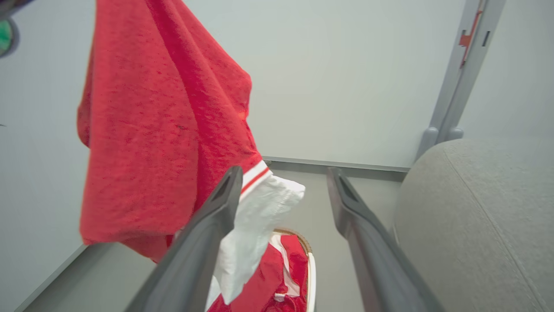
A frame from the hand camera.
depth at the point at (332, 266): 22 inches.
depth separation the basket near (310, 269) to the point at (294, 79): 11 inches.
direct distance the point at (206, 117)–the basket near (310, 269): 14 inches.
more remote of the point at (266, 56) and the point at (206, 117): The point at (266, 56).
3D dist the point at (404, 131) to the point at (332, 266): 18 inches.
